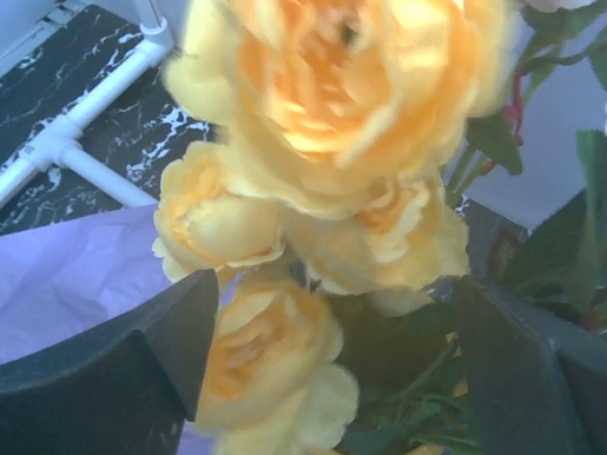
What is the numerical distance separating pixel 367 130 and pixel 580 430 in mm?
55

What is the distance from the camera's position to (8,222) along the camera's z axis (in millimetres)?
591

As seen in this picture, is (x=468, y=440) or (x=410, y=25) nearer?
(x=410, y=25)

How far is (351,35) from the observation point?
83mm

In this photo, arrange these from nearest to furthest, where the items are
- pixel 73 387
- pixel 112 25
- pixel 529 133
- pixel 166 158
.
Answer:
pixel 73 387 → pixel 529 133 → pixel 166 158 → pixel 112 25

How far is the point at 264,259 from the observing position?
0.151 m

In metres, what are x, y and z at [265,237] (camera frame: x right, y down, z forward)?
(-0.011, 0.003, 0.149)

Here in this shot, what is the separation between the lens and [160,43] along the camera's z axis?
662mm

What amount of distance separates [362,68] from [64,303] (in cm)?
50.6

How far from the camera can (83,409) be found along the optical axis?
0.247 feet

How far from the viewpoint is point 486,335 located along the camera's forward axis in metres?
0.114

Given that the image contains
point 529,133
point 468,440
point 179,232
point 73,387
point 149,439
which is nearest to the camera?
point 73,387

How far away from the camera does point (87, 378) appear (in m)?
0.077

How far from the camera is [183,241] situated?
0.154m

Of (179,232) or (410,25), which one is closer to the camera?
(410,25)

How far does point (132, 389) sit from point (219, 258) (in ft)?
0.202

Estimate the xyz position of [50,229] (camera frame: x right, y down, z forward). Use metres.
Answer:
(-0.256, 0.001, 0.536)

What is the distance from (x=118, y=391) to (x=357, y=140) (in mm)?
57

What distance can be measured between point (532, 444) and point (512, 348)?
1.8cm

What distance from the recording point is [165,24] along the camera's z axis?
646mm

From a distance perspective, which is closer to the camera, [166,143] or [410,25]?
[410,25]

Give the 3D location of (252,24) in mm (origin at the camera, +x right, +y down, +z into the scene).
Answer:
(-8, -34, 86)

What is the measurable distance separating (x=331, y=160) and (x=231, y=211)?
63 millimetres
